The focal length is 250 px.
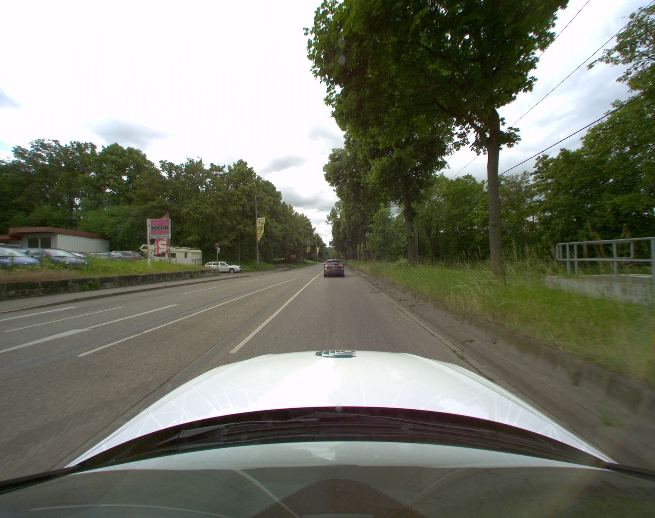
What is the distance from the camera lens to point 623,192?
603 inches

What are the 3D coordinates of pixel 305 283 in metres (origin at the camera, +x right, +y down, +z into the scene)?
(-1.69, 1.62, 15.40)

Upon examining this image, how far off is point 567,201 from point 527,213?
20.2 feet

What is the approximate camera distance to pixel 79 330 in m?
5.55

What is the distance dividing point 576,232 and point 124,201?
53.9m

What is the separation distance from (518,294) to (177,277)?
20.9 metres

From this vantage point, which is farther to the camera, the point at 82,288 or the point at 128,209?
the point at 128,209

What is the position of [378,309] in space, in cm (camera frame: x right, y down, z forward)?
(139, 152, 730)

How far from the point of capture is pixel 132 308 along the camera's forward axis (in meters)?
8.18

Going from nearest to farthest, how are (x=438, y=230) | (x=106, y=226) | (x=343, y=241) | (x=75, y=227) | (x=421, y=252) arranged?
1. (x=106, y=226)
2. (x=75, y=227)
3. (x=438, y=230)
4. (x=421, y=252)
5. (x=343, y=241)

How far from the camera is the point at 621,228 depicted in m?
15.6

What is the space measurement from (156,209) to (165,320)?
1266 inches

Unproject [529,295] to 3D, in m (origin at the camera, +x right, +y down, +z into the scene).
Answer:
(3.40, 0.65, 4.23)

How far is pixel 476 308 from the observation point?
4.59m

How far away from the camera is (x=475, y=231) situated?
30094 millimetres

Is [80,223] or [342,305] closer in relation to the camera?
[342,305]

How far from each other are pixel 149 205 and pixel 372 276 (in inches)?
1216

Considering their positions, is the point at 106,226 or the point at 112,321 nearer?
the point at 112,321

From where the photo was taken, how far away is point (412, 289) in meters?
8.58

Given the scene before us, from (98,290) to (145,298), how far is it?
14.5 ft

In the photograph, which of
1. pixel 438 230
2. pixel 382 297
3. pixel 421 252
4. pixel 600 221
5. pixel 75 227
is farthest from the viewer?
pixel 421 252

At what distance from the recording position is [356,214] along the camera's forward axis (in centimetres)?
2847

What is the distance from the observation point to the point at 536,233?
22430 millimetres
